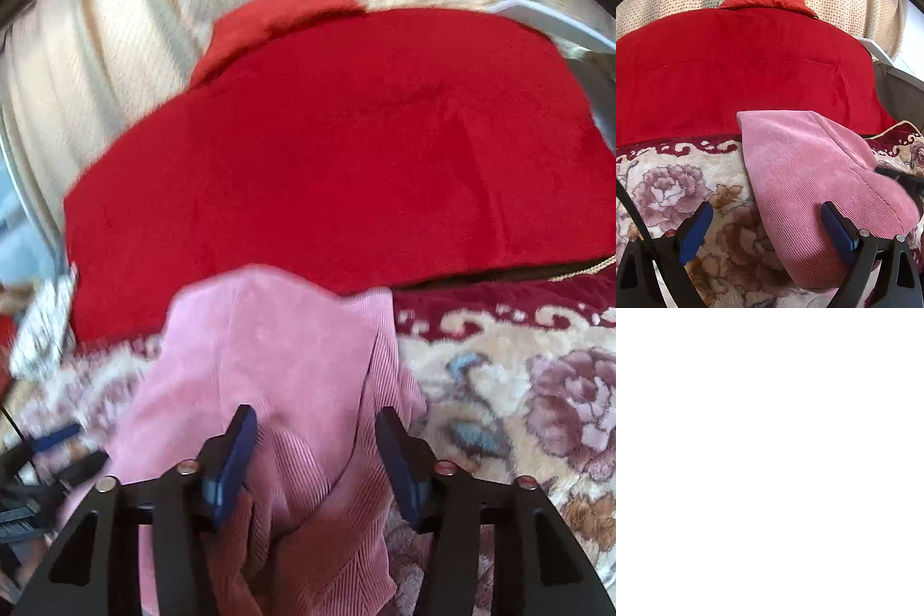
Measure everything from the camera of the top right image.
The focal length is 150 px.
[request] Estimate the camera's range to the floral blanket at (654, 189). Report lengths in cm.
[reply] 17.7 cm.
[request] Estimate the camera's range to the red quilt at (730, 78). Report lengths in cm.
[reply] 36.4 cm.
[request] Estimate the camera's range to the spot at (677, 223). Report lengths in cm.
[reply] 15.2 cm.
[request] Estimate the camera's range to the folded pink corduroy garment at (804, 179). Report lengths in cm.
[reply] 14.2 cm.
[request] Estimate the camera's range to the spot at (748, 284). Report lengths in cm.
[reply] 10.7 cm.
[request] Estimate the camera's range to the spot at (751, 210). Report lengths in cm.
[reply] 18.4 cm.
